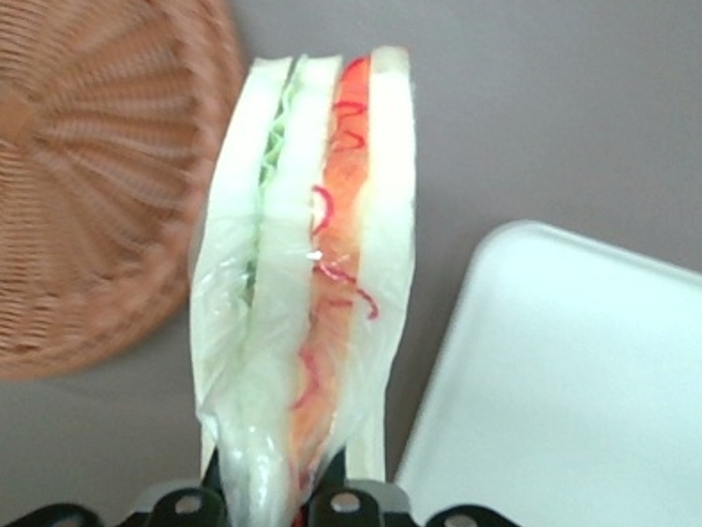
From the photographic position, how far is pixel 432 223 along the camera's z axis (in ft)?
1.388

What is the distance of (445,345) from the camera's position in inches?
17.12

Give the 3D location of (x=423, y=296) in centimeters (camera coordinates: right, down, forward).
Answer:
(4.5, 2.0, 43.2)

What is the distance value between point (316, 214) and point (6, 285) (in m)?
0.337

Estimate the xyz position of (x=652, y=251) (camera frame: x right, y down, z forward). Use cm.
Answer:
(18.2, -0.7, 42.1)

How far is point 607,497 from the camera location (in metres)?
0.449

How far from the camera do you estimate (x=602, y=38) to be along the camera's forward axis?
39.9cm

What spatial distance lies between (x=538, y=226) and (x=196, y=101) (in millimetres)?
216

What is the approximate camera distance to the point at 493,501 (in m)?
0.454

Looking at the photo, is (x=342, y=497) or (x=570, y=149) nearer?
(x=342, y=497)

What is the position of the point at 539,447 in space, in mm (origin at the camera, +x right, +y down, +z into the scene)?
(119, 115, 446)

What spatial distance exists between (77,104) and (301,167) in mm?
283

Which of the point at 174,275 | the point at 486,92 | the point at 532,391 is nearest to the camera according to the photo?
the point at 174,275

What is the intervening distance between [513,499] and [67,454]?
29.1 centimetres

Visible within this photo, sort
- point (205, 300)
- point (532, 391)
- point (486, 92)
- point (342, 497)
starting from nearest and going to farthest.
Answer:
1. point (342, 497)
2. point (205, 300)
3. point (486, 92)
4. point (532, 391)

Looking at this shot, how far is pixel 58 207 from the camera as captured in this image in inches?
16.29

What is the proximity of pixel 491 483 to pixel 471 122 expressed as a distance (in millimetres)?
228

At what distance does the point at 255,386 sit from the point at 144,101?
30.3 cm

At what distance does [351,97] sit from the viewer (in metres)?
0.186

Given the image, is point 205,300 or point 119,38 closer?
point 205,300

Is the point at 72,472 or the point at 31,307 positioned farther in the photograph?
the point at 72,472

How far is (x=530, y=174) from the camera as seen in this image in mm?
416

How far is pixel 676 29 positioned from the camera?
397mm
